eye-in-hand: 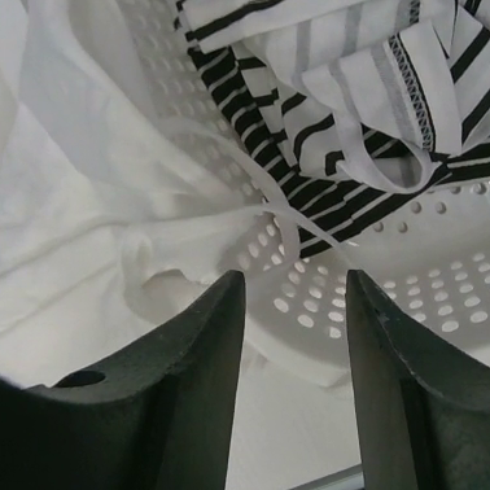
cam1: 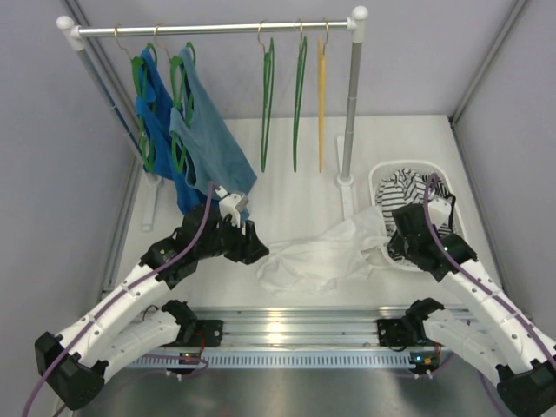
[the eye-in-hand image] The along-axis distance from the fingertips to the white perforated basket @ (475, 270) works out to 1.7 inches.
